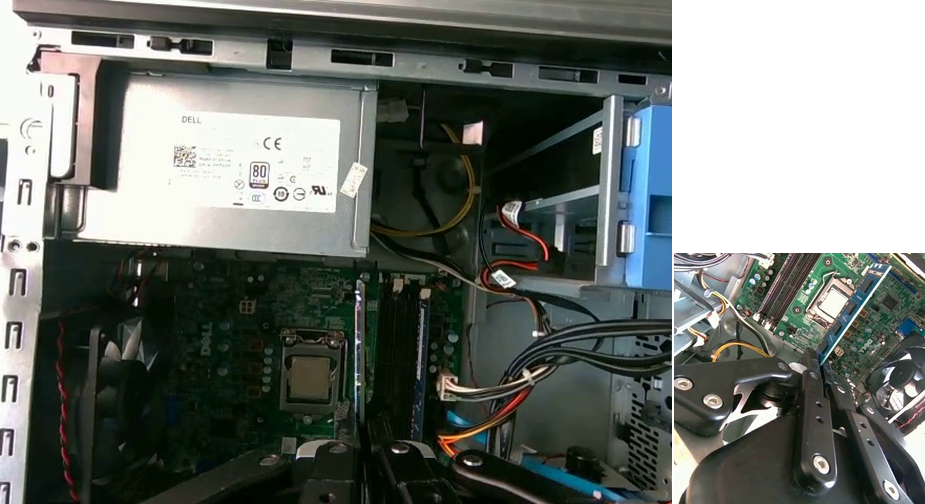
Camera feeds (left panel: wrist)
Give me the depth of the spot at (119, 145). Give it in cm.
18.6 cm
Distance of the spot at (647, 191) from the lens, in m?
0.181 m
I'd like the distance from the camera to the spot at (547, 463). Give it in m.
0.338 m
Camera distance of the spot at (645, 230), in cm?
18.2 cm
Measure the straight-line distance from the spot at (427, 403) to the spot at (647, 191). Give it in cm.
20.9 cm
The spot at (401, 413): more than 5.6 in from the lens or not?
yes
